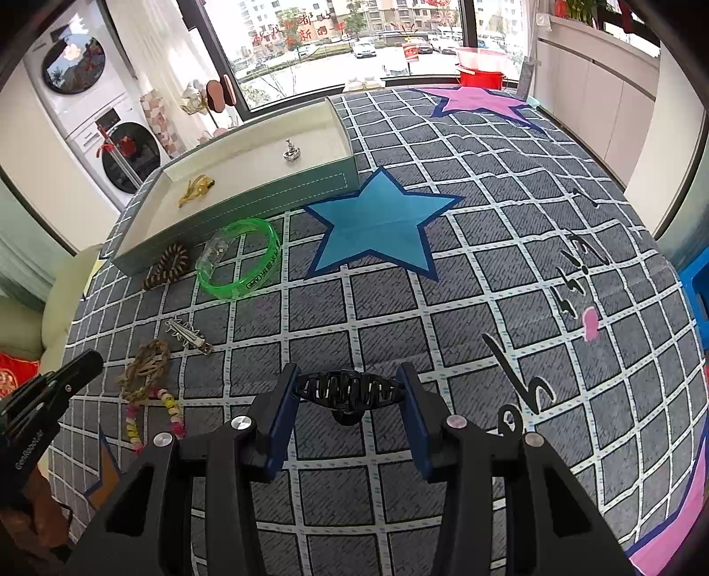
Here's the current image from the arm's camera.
Q1. Could you estimate how far point (500, 177) is from the camera?
A. 20 cm
B. 37 cm
A1. A

Q2. How far is point (207, 102) from me, looking through this camera?
A. 64 cm
B. 123 cm
A2. B

Q3. Can you tell how far point (388, 474) is from the camera?
A. 3 cm
B. 12 cm
C. 5 cm
D. 25 cm
A3. B

